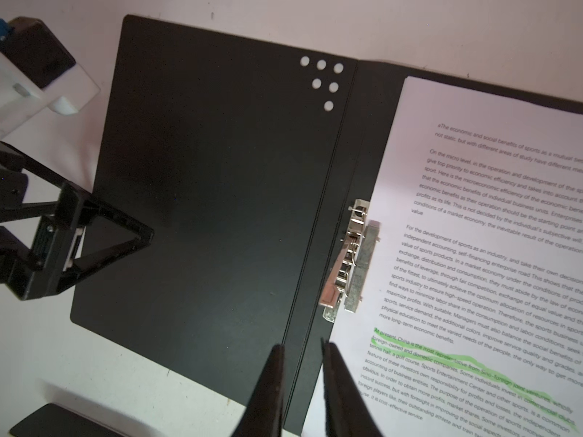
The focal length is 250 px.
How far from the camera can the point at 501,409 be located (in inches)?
7.48

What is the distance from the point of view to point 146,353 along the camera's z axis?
0.261 metres

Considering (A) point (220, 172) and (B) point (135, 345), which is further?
(B) point (135, 345)

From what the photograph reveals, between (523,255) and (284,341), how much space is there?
0.208 m

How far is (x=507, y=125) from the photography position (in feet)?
0.598

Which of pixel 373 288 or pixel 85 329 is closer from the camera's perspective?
pixel 373 288

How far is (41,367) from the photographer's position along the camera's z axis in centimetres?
29.5

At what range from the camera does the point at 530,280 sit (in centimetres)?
18.2

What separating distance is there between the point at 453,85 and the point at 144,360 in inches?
14.84

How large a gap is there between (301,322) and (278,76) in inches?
8.23

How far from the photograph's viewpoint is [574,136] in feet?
0.568

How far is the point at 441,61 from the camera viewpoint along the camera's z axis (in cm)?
19.1

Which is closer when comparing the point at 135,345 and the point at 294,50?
the point at 294,50

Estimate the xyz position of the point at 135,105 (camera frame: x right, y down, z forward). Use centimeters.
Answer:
(-15.6, -10.7, 25.3)

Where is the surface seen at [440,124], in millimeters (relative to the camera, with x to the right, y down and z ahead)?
(120, -71, 192)

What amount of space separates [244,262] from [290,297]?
5.3cm

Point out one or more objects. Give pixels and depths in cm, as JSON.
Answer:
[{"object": "metal spine clip", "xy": [350, 265], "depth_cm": 21.1}]

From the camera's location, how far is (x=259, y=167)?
0.227m
